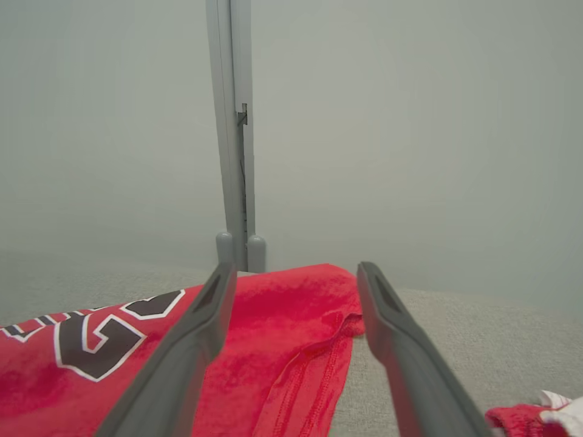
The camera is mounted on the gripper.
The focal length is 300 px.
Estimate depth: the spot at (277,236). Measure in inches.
24.8 inches.
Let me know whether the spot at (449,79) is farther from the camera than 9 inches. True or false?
True.
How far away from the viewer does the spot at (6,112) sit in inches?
23.0 inches.
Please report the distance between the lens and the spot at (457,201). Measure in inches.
21.6 inches.
